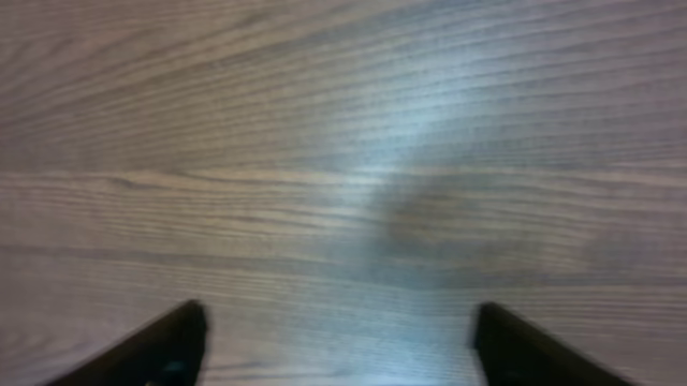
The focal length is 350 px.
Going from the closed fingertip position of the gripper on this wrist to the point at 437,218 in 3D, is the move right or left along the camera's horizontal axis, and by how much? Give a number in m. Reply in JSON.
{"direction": "right", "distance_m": 0.070}

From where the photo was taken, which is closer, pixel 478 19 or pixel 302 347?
pixel 478 19

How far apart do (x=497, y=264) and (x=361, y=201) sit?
10.6cm

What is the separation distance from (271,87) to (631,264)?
28.0 cm

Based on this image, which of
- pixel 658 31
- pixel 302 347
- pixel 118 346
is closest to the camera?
pixel 118 346

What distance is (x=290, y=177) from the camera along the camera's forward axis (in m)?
0.273

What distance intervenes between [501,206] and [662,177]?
0.096m

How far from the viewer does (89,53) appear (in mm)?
304

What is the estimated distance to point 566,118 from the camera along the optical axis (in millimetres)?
226

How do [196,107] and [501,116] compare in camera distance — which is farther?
[196,107]

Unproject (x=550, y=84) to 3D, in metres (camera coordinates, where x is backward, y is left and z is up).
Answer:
(-0.226, -0.137, 0.070)

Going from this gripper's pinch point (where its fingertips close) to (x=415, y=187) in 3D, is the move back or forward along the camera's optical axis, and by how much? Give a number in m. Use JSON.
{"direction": "forward", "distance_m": 0.157}

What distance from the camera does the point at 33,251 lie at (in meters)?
0.340

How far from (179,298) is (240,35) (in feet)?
0.752

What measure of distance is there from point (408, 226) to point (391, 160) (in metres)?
0.050

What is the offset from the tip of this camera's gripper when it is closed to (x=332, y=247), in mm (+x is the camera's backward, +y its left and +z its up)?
(-176, 6, -8)

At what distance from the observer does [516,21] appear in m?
0.227

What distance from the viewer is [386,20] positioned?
24.5 cm

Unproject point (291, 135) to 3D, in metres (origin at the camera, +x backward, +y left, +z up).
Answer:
(-0.269, 0.038, 0.043)

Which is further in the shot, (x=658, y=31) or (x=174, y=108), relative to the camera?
(x=174, y=108)

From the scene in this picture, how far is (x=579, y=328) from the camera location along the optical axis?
23.7cm

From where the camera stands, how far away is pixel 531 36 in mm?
226

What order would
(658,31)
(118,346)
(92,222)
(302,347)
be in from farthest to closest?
(92,222) → (302,347) → (658,31) → (118,346)

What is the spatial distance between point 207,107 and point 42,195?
0.198m

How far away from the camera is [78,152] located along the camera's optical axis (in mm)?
316

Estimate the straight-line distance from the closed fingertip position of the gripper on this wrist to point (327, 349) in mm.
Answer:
207

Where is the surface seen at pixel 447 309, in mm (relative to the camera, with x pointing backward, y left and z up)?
(-256, -79, -87)
